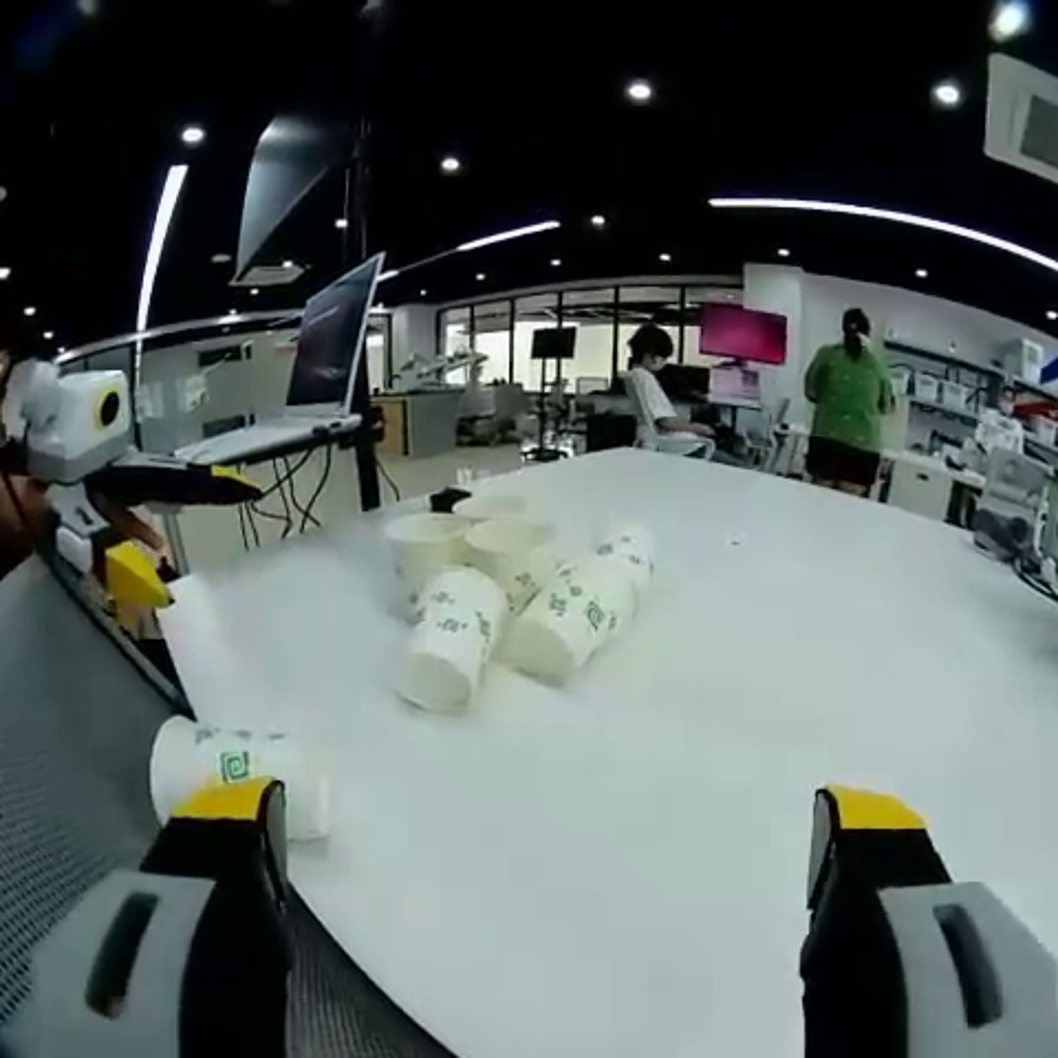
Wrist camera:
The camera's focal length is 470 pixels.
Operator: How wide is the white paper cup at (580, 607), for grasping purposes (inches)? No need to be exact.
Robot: 2
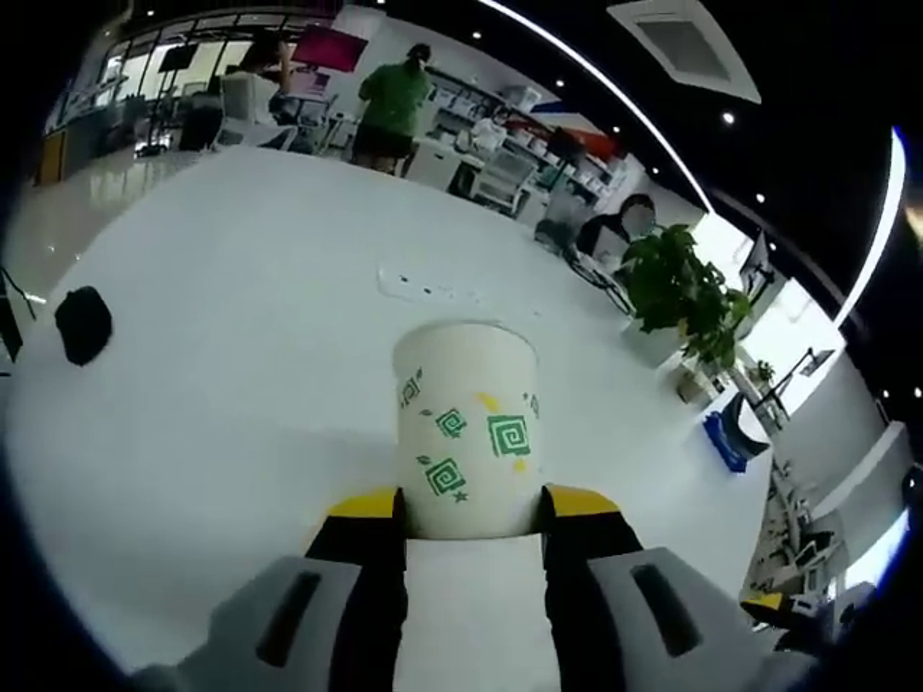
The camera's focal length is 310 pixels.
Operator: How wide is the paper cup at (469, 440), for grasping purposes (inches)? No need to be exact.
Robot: 2
